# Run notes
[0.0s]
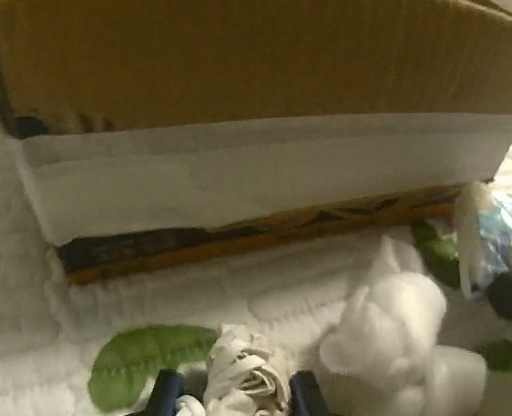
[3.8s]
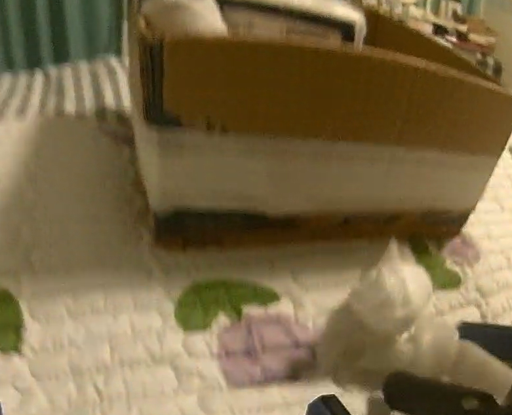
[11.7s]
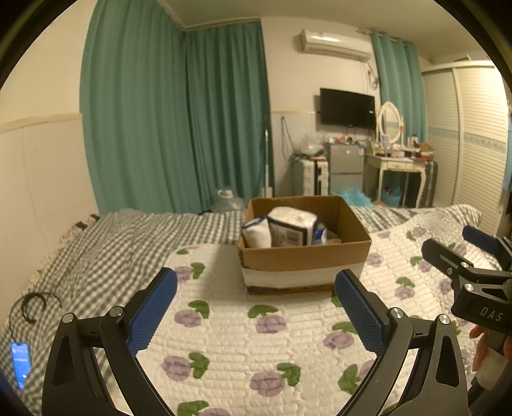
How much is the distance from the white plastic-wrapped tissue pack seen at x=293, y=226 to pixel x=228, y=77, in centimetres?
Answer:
217.2 centimetres
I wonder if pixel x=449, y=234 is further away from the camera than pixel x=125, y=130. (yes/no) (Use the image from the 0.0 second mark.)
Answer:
yes
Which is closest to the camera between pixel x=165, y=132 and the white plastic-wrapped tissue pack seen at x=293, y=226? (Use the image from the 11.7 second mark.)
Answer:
the white plastic-wrapped tissue pack seen at x=293, y=226
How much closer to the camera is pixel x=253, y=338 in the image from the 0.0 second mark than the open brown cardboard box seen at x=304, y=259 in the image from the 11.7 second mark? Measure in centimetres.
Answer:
16.7 centimetres
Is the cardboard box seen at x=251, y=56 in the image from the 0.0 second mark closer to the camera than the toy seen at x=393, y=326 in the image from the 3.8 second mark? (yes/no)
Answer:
yes
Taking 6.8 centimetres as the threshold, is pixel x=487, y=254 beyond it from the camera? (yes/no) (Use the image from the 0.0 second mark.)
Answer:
yes
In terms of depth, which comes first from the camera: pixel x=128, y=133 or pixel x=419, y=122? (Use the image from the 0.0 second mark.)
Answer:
pixel x=128, y=133
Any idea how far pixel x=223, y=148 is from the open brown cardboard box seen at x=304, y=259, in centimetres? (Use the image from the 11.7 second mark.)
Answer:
204.4 centimetres
